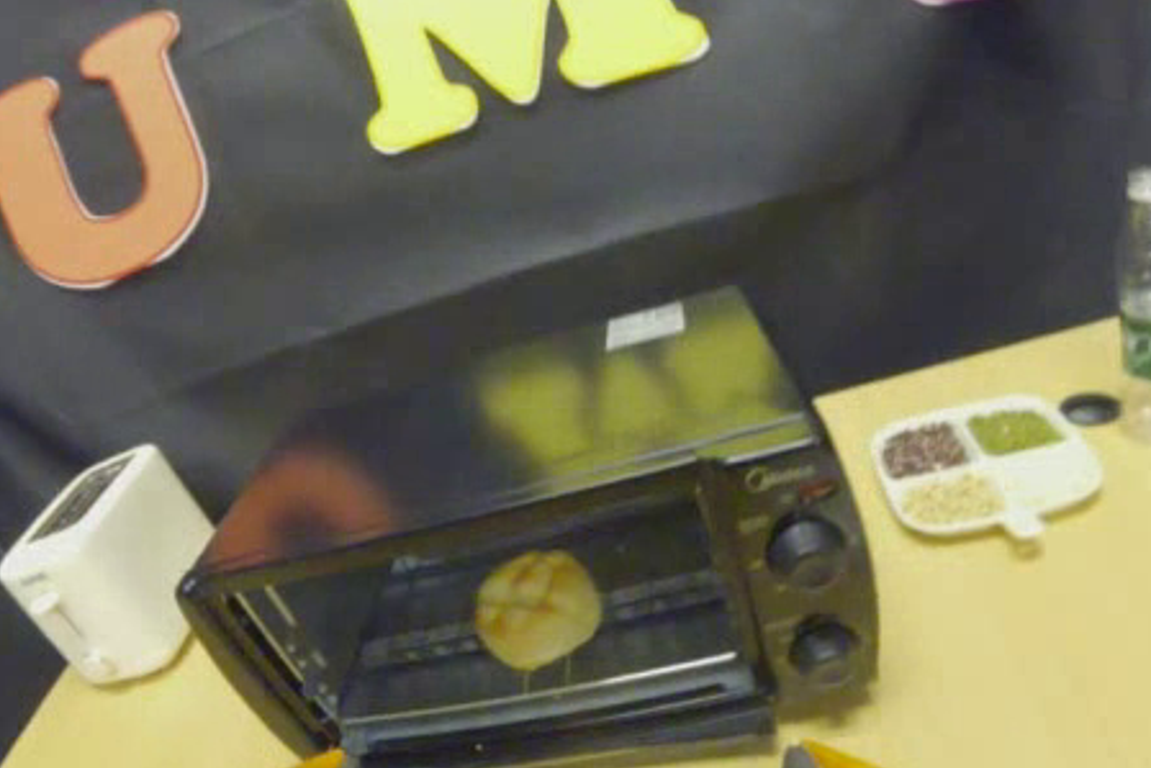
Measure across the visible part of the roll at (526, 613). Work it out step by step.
True size ~ 8.3 cm
Endpoints: (478, 638), (593, 581)
Size in the image = sqrt((593 - 478)**2 + (638 - 581)**2) = 128 px
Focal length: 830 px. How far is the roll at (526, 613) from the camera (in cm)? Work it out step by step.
Depth = focal length * true size / size in the image = 830 * 8.3 / 128 = 53.8 cm
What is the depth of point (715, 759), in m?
0.42
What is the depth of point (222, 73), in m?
0.74
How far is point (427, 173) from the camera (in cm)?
78.7
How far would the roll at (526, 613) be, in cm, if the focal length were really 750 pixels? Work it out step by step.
Depth = focal length * true size / size in the image = 750 * 8.3 / 128 = 48.6 cm
